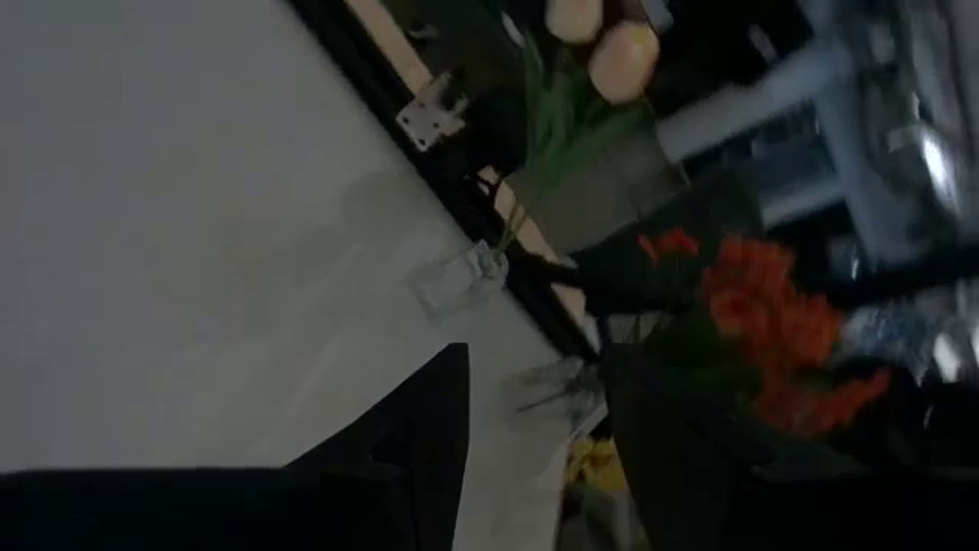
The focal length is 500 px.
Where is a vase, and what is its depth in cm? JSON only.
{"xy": [456, 282], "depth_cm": 48.9}
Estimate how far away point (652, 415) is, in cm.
7.7
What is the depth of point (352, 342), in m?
0.429
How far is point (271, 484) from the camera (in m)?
0.035
